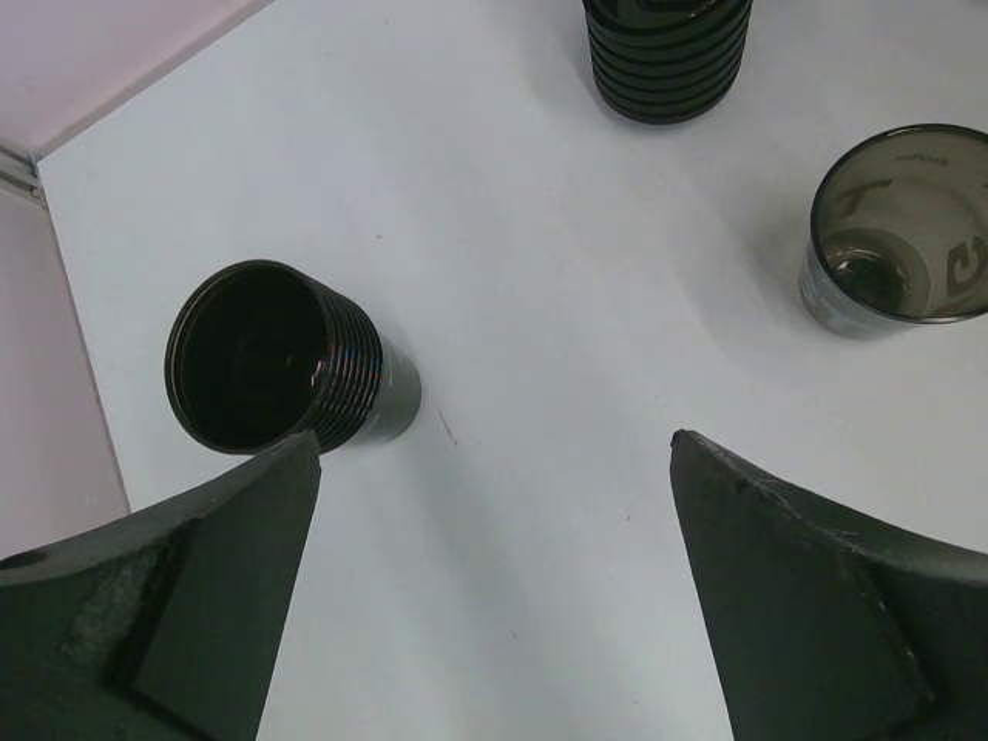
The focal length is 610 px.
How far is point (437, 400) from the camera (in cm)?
39.1
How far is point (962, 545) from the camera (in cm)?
30.7
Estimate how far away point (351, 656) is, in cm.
37.7
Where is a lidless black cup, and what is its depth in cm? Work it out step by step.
Position in the image: (667, 57)
Endpoints: (592, 61), (741, 61)
Apparent span = 741 − 592 = 149 px
Real span ≈ 8.5 cm
Distance = focal length × real span / apparent span = 610 × 8.5 / 149 = 34.8 cm
